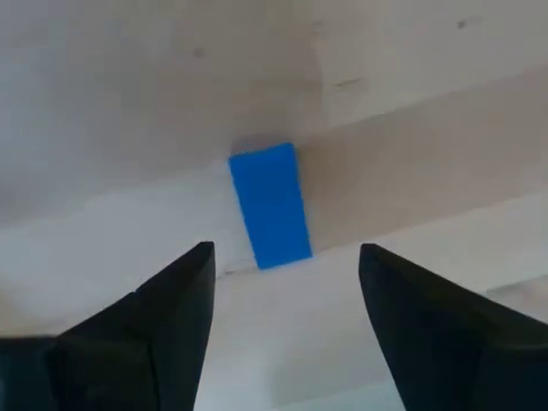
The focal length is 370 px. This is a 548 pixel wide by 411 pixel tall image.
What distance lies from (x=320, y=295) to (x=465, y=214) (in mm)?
64

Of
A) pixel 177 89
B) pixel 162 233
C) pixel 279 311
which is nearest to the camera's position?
pixel 177 89

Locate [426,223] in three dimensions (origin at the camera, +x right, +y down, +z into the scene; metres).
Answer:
(0.058, 0.007, 0.145)

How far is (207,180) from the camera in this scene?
12.0 cm

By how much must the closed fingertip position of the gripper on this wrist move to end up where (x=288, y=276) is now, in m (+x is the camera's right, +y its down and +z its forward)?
(0.003, 0.010, 0.038)

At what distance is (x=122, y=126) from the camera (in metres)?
0.106

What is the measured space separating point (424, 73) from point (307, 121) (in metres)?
0.037

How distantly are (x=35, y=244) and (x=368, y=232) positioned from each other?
11.9 centimetres

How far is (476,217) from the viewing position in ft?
0.485

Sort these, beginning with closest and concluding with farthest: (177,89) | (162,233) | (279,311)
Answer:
(177,89)
(162,233)
(279,311)

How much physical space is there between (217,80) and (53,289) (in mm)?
98

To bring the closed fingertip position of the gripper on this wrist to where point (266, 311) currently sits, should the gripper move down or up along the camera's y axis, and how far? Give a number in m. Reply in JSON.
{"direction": "down", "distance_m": 0.026}

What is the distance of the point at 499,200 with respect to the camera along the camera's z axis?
0.145 meters

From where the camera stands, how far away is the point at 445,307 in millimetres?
71

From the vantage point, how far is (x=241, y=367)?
0.172 m

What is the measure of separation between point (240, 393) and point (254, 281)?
0.243 feet

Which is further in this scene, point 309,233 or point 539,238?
point 539,238

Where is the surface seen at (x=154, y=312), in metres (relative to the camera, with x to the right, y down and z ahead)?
(-0.022, 0.020, 0.067)

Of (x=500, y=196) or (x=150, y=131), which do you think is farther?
(x=500, y=196)

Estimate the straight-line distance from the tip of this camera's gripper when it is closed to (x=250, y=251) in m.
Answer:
0.031

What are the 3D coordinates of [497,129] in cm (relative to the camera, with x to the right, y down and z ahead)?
(7.5, -2.5, 12.9)

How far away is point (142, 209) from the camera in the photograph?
121 mm

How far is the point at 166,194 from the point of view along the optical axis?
120 mm

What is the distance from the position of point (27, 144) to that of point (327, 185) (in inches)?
3.72

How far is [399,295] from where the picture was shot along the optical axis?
0.081 metres

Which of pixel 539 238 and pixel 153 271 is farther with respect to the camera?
pixel 539 238

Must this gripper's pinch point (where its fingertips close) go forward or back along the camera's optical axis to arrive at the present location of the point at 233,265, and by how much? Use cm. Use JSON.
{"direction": "forward", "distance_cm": 3.0}
